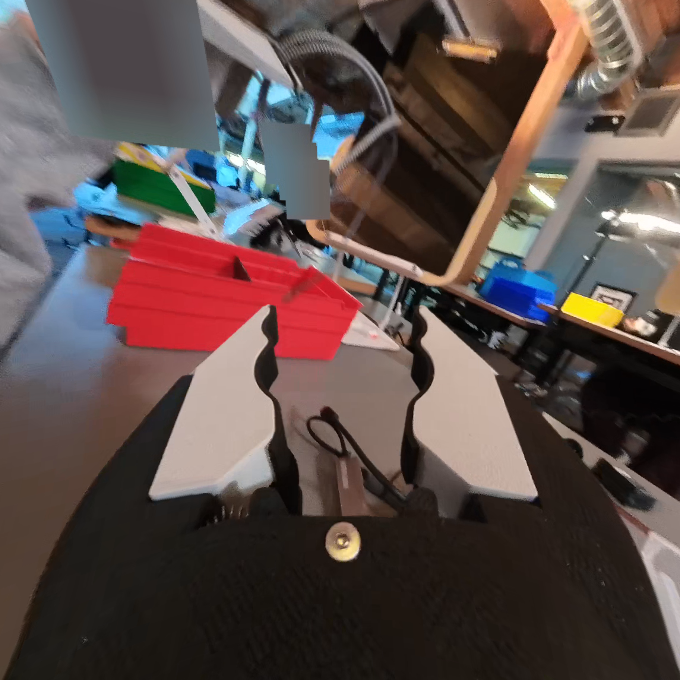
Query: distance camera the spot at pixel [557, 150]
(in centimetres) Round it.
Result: The estimated depth of the spot at pixel [557, 150] from the camera is 346 centimetres.
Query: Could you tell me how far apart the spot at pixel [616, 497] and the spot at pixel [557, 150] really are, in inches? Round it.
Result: The estimated distance from the spot at pixel [557, 150] to the spot at pixel [616, 497] is 178 inches.
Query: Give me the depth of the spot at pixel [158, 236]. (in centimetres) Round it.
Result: The camera sees the spot at pixel [158, 236] at a depth of 46 centimetres.
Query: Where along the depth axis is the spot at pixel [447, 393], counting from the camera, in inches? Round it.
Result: In this image, the depth of the spot at pixel [447, 393] is roughly 3 inches.
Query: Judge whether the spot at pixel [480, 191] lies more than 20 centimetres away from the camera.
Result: Yes
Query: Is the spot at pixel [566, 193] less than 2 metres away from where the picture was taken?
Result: No
